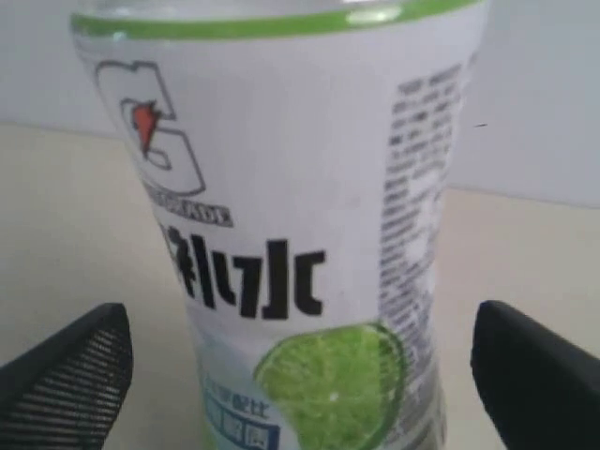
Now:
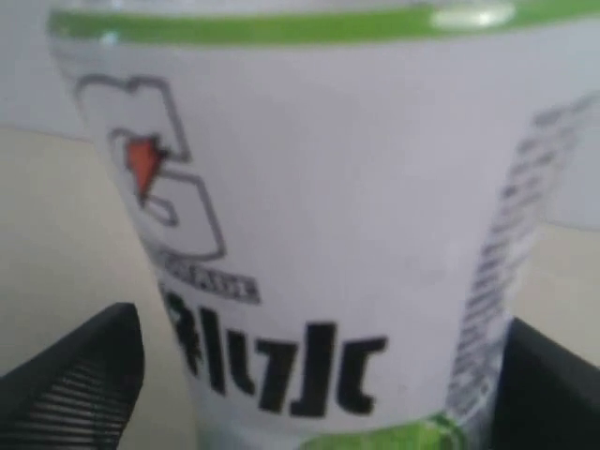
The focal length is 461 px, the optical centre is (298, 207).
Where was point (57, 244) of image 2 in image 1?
[52, 227]
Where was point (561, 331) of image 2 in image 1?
[514, 290]
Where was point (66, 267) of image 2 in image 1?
[61, 248]
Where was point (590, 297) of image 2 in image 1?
[541, 260]
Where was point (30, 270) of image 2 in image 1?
[27, 252]
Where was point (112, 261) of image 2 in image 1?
[106, 241]
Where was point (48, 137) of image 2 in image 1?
[36, 128]
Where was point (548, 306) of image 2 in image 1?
[504, 269]
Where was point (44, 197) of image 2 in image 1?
[36, 185]
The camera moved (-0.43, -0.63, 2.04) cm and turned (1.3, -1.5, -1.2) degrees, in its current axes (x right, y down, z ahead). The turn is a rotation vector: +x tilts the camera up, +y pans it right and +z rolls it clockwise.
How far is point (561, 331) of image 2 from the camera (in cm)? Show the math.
In image 1: (514, 290)
Lens distortion: small
With the camera's turn undone = (514, 290) rotated by (-1.3, 1.5, 1.2) degrees = (528, 307)
Parallax in x = 528 - 561 = -33 px
Pixels from centre = 528 - 298 = 230 px
Depth = (focal length * move right - pixels from centre * move ahead) / parallax = (461 * (-0.43) - 230 * 2.04) / (-33) = (-198.23 - 469.2) / (-33) = -667.43 / (-33) = 20.2 cm
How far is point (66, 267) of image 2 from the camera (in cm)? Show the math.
In image 1: (61, 248)
Lens distortion: small
With the camera's turn undone = (61, 248) rotated by (-1.3, 1.5, 1.2) degrees = (75, 253)
Parallax in y = 253 - 267 = -14 px
Pixels from centre = 253 - 207 = 46 px
Depth = (focal length * move down - pixels from centre * move ahead) / parallax = (461 * (-0.63) - 46 * 2.04) / (-14) = (-290.43 - 93.84) / (-14) = -384.27 / (-14) = 27.4 cm
